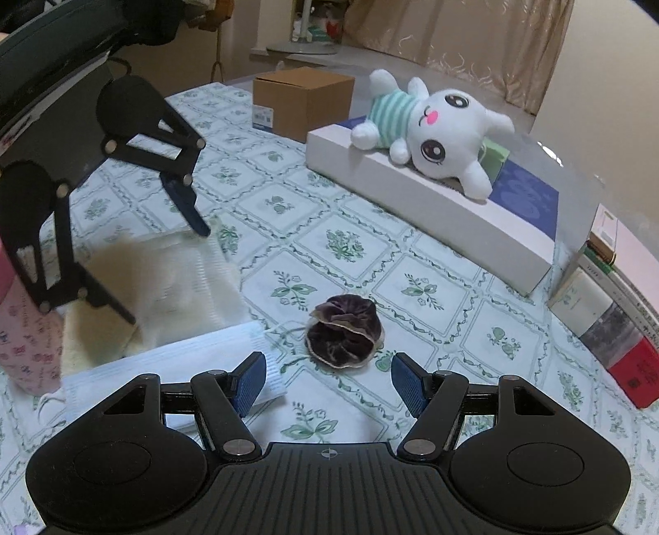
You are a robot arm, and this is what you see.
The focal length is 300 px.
**Am I right that the white box near (433, 198) is closer to the camera than the dark scrunchie near (346, 331), or not? Yes or no?**
no

**For this photo, is the plush bunny near (437, 132) or the point at (231, 191) closer to the camera?**
the plush bunny near (437, 132)

**Camera-to-floral counter near (412, 288) range?**
approximately 30.2 centimetres

**Estimate how far from the lens the point at (97, 163) is.**
approximately 13.1 centimetres

**How much farther from the camera is the point at (291, 295) than the point at (203, 321)?**
approximately 5.8 centimetres

**Which object lies further away from the lens, the point at (293, 147) or the point at (527, 354)?**
the point at (293, 147)

**Taking depth into account, what's the distance between the point at (97, 163) and the dark scrunchie near (346, 331)?**
approximately 20.7 centimetres

